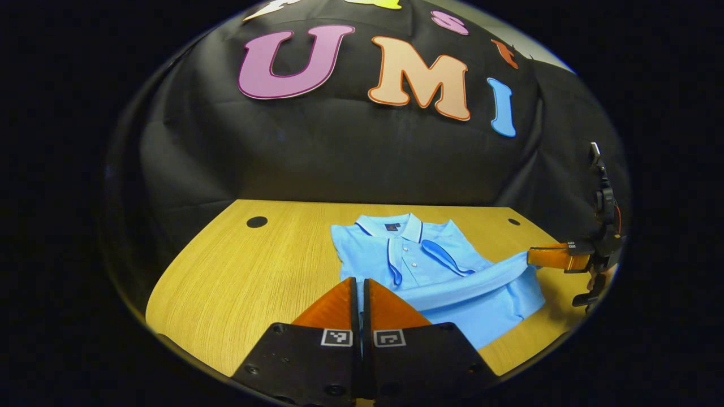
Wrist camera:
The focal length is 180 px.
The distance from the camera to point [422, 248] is 0.35 m.
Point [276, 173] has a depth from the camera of 0.45 m.
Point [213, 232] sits 0.31 m from the camera.
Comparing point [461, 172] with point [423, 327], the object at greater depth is point [461, 172].
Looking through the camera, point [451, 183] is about 0.54 m away.
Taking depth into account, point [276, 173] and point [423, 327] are 0.49 m apart.
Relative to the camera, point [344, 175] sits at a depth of 0.48 m.
